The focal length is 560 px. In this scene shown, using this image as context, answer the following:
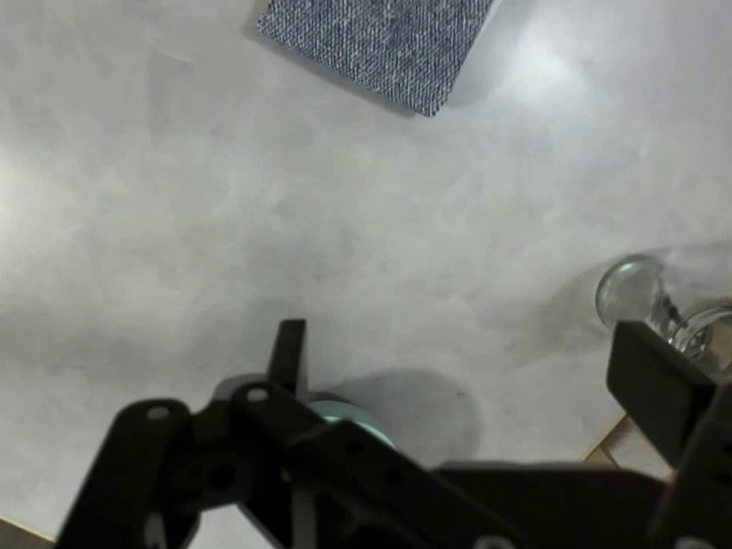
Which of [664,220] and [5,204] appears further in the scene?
[664,220]

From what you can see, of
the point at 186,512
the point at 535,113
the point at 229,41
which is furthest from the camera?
the point at 535,113

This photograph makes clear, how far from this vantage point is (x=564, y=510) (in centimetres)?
8.6

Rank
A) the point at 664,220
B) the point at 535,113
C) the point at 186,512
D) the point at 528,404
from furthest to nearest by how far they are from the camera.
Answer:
the point at 528,404 > the point at 664,220 > the point at 535,113 > the point at 186,512

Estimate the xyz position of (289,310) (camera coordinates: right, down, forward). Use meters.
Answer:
(-0.072, 0.034, 0.522)

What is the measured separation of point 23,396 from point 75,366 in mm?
62

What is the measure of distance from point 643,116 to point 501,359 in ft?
0.829

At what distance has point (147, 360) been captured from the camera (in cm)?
53.2

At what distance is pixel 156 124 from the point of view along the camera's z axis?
0.464m

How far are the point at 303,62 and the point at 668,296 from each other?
37.2 centimetres

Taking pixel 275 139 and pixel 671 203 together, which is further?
pixel 671 203

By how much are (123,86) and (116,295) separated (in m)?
0.184

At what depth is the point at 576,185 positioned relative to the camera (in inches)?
19.67

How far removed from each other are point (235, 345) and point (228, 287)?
60mm

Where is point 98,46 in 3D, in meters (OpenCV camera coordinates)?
(-0.212, -0.181, 0.443)

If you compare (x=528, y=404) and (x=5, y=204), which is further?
(x=528, y=404)

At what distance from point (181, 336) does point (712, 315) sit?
0.440 meters

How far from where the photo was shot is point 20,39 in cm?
43.9

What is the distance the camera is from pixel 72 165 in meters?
0.471

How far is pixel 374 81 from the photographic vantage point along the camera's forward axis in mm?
446

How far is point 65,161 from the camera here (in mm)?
470

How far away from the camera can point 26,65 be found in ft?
1.460

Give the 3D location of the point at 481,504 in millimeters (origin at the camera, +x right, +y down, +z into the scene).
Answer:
(17, 33, 81)
